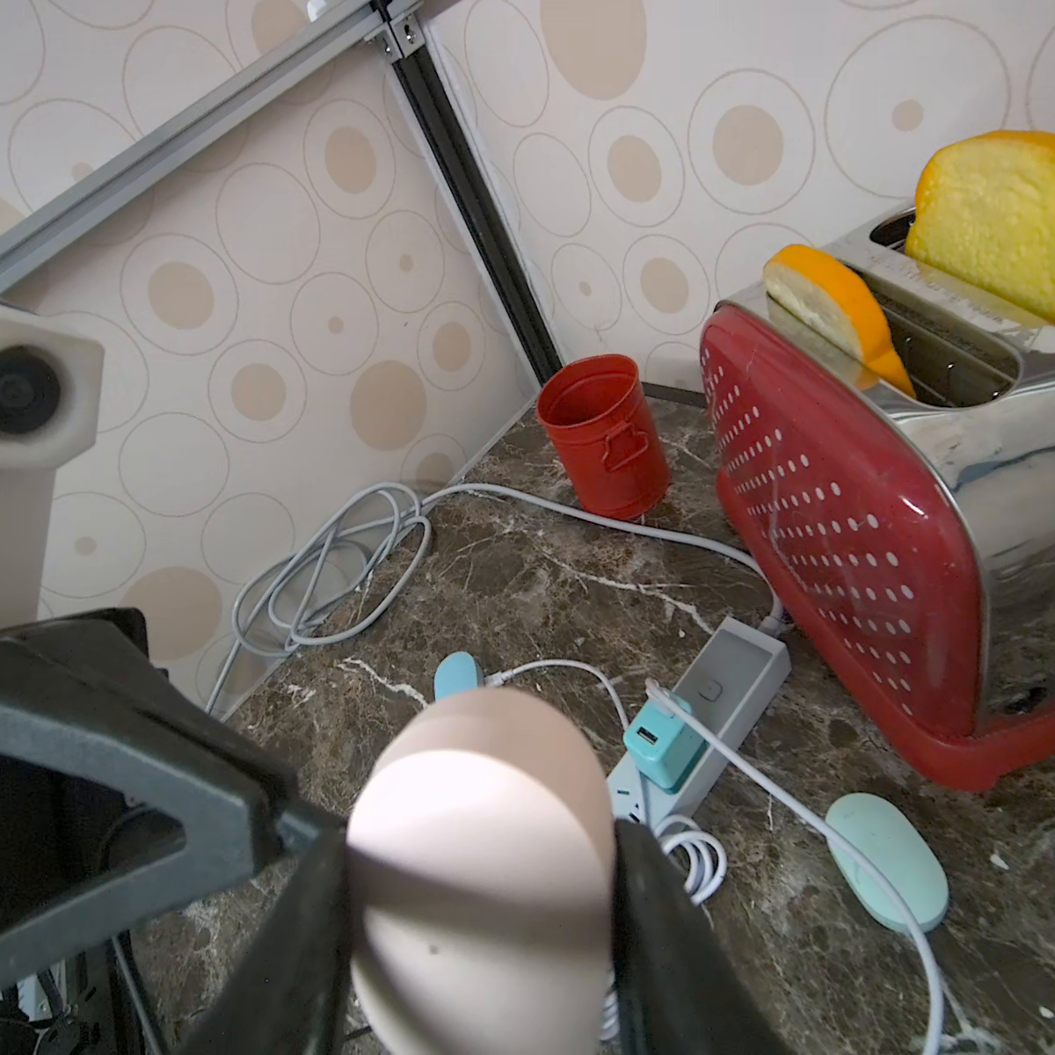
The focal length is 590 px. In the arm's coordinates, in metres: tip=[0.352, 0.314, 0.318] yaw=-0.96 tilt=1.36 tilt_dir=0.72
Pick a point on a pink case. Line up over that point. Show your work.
Pink case: pixel (480, 858)
Going straight down, the gripper lands at: (484, 860)
Offset right in the picture: about 0.005 m
Offset up in the picture: about -0.006 m
Picture right, in the arm's axes = (cos(yaw), sin(yaw)) = (cos(-0.96), sin(-0.96)) = (0.574, -0.819)
Picture up, in the arm's axes = (-sin(yaw), cos(yaw)) = (0.819, 0.574)
Move = offset right * picture right + offset up * picture up = 0.005 * (0.574, -0.819) + (-0.006) * (0.819, 0.574) = (-0.002, -0.008) m
Goal = tip + move = (0.352, 0.314) + (-0.002, -0.008) = (0.350, 0.306) m
Length of the move = sqrt((-0.002)^2 + (-0.008)^2) = 0.008 m
Lined up already (within 0.02 m)? 0.008 < 0.02, so yes
